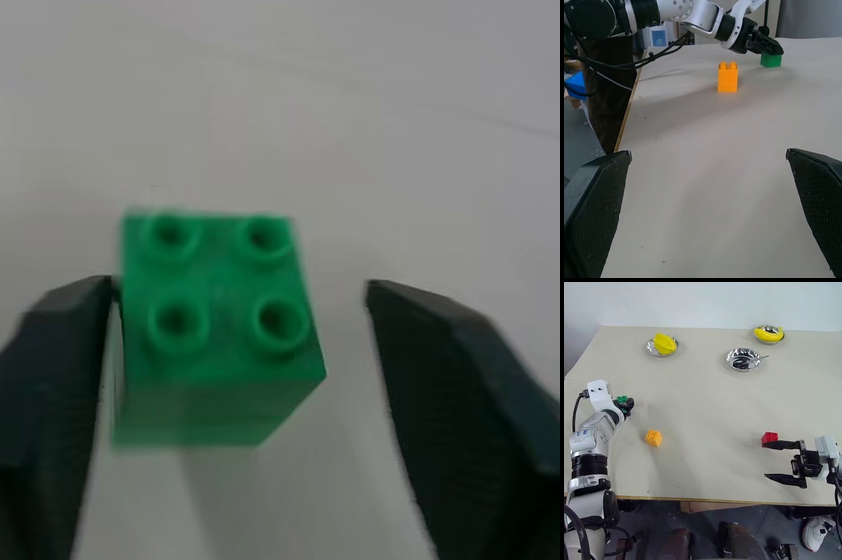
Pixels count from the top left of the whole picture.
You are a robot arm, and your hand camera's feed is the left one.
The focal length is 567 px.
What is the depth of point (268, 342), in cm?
8.5
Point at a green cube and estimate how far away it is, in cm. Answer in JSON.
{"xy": [216, 326], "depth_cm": 8.9}
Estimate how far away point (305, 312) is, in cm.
8.8
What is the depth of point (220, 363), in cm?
8.6
